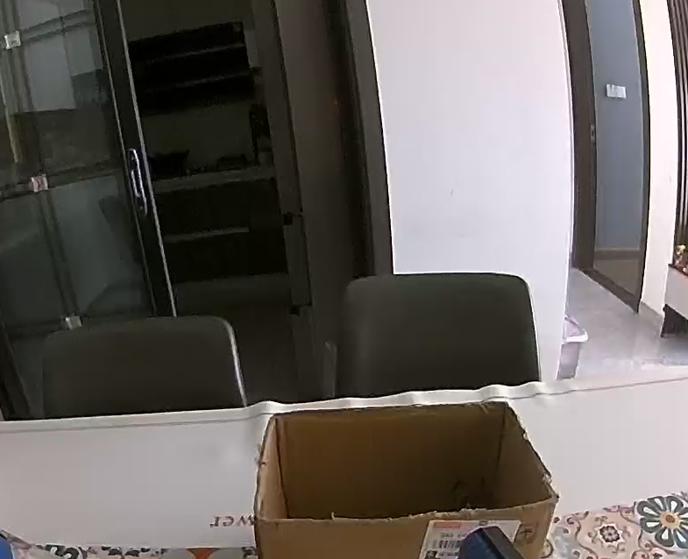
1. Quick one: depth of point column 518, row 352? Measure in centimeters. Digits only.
98.2
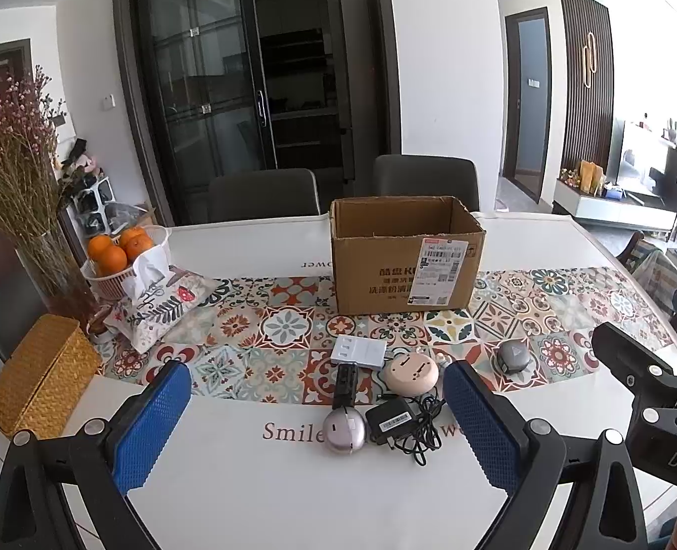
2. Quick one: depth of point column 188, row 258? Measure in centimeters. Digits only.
72.7
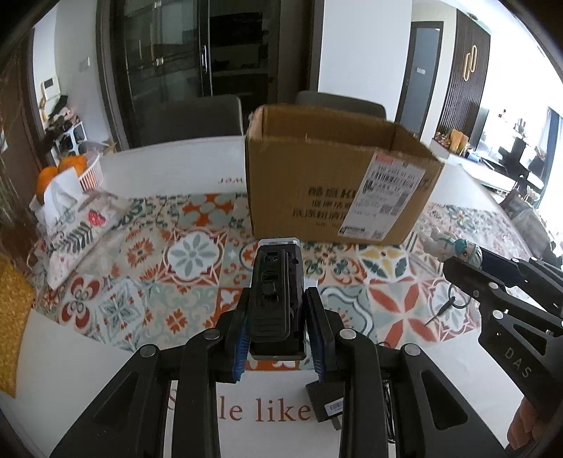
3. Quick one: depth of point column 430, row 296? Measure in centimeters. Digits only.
24.7
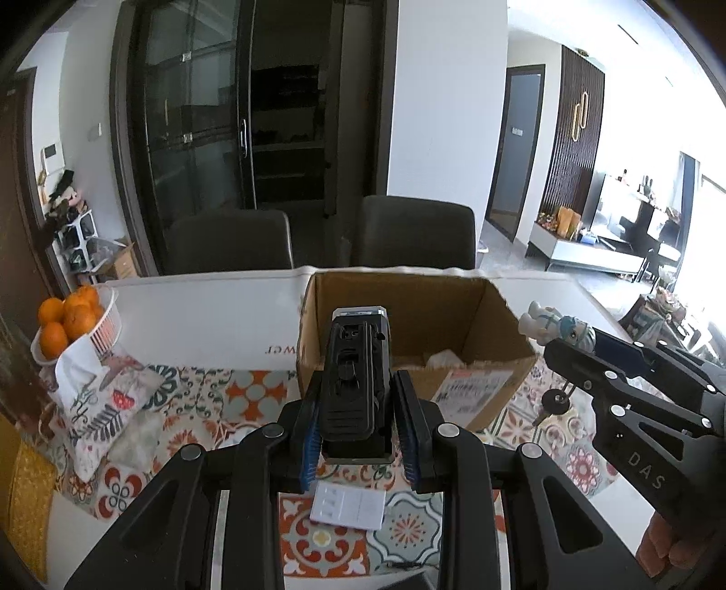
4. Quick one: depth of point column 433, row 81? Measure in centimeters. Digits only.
98.4
